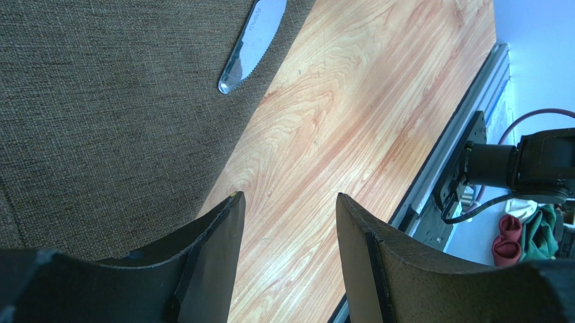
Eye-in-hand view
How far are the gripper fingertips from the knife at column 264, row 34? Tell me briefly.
Straight-line range from the fingertips to the knife at column 264, row 34: 0.107 metres.
